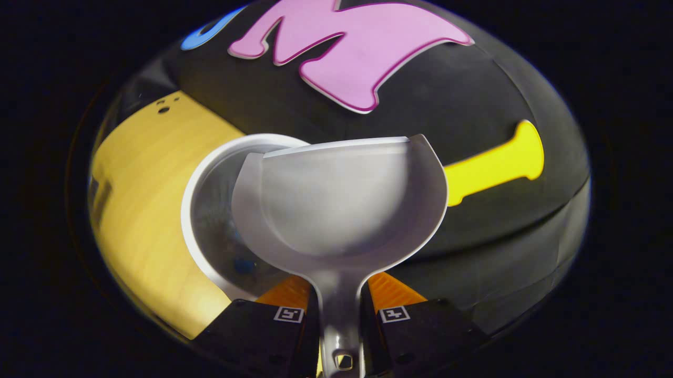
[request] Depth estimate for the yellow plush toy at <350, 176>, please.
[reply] No yellow plush toy in view, so I can't say.
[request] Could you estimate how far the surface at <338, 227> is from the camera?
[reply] 16.3 centimeters
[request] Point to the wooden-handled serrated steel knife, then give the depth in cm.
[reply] I can't tell, because I don't see any wooden-handled serrated steel knife.
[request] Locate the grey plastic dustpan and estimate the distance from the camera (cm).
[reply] <342, 204>, 16.9 centimeters
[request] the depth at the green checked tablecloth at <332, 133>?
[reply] There isn't a green checked tablecloth in this view.
